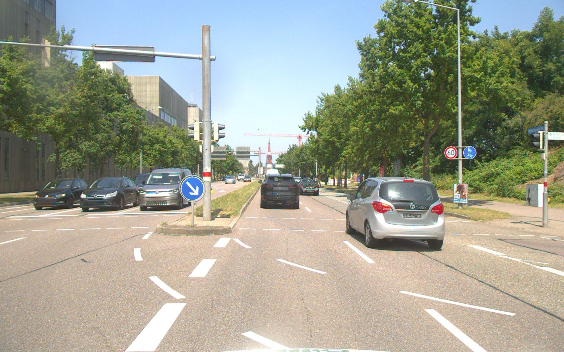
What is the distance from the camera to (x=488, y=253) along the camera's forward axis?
1011cm

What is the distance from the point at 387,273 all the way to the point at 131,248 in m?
5.19

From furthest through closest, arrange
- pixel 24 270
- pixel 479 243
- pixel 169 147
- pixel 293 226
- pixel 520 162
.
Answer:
pixel 169 147, pixel 520 162, pixel 293 226, pixel 479 243, pixel 24 270

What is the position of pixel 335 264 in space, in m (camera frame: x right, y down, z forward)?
(0.87, 1.56, 8.48)

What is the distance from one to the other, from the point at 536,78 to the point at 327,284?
4031 centimetres

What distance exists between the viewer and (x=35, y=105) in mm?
28803

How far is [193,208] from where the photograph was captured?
21.1 metres

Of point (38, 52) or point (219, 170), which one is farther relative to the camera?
point (38, 52)

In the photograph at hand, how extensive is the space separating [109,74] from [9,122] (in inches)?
657

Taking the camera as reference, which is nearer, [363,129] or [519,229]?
[519,229]

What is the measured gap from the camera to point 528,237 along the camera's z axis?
13.5m

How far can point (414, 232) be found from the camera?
9.79 meters

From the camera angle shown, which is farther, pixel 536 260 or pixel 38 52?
pixel 38 52

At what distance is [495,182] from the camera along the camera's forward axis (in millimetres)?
34470

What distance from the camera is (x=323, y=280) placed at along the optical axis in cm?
711

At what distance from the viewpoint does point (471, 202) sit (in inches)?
1075

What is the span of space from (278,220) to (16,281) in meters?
10.5

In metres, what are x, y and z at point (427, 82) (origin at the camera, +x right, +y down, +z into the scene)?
(7.84, -4.82, 26.37)

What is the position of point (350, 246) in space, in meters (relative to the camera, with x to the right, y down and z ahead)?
(1.43, 1.57, 10.61)

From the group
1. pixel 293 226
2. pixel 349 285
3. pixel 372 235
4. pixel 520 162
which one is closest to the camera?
pixel 349 285

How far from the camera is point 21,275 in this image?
7247mm

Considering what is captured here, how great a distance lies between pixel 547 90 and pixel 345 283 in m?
40.5

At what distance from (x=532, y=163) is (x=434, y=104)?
9.60 meters
